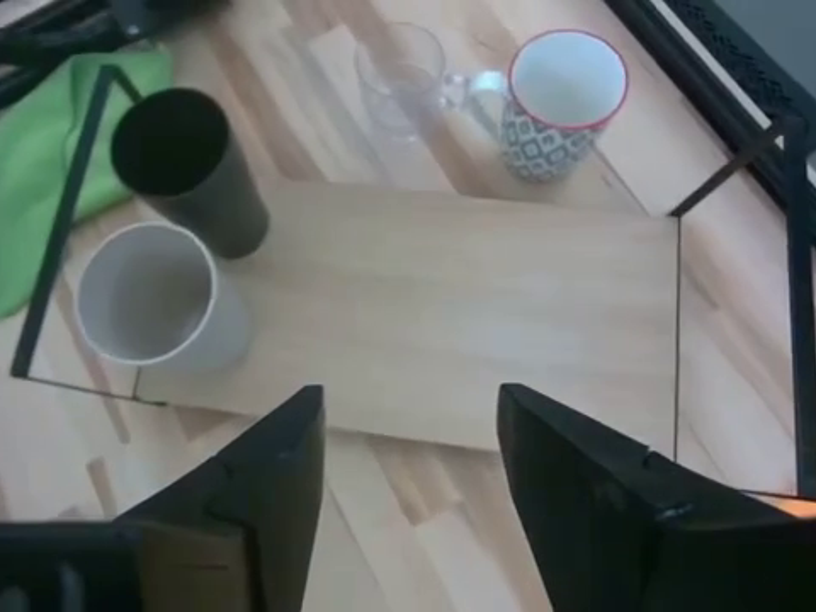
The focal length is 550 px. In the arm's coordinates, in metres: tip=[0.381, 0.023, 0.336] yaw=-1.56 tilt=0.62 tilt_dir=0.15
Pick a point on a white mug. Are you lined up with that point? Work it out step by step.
White mug: at (162, 313)
Spot straight below the gripper: (413, 441)
Gap right in the picture ≈ -0.176 m
Gap up in the picture ≈ 0.086 m
Picture right, in the arm's axes = (cos(yaw), sin(yaw)) = (cos(-1.56), sin(-1.56)) = (0.011, -1.000)
Picture up, in the arm's axes = (-sin(yaw), cos(yaw)) = (1.000, 0.011)
Move = gap right * picture right + gap up * picture up = -0.176 * (0.011, -1.000) + 0.086 * (1.000, 0.011) = (0.084, 0.177) m
New position = tip + move = (0.381, 0.023) + (0.084, 0.177) = (0.465, 0.200) m
Length of the move = sqrt(0.084^2 + 0.177^2) = 0.196 m
Lined up (within 0.02 m)? 0.196 >= 0.02, so no
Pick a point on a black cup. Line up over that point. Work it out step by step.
Black cup: at (177, 155)
Spot straight below the gripper: (413, 441)
Gap right in the picture ≈ -0.160 m
Gap up in the picture ≈ 0.191 m
Picture right, in the arm's axes = (cos(yaw), sin(yaw)) = (cos(-1.56), sin(-1.56)) = (0.011, -1.000)
Picture up, in the arm's axes = (-sin(yaw), cos(yaw)) = (1.000, 0.011)
Move = gap right * picture right + gap up * picture up = -0.160 * (0.011, -1.000) + 0.191 * (1.000, 0.011) = (0.189, 0.162) m
New position = tip + move = (0.381, 0.023) + (0.189, 0.162) = (0.570, 0.185) m
Length of the move = sqrt(0.189^2 + 0.162^2) = 0.249 m
Lined up before the move (within 0.02 m)? 0.249 >= 0.02, so no
